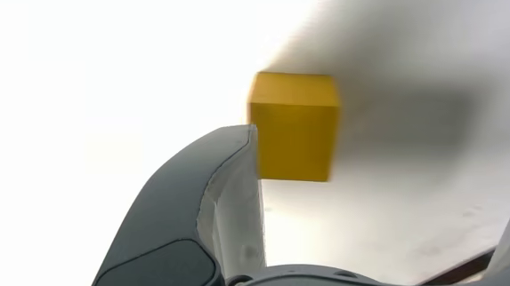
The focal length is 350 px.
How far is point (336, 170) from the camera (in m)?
0.21
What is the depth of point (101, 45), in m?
0.18
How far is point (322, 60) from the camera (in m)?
0.18
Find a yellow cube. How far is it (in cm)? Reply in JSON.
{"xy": [295, 127], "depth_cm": 15.3}
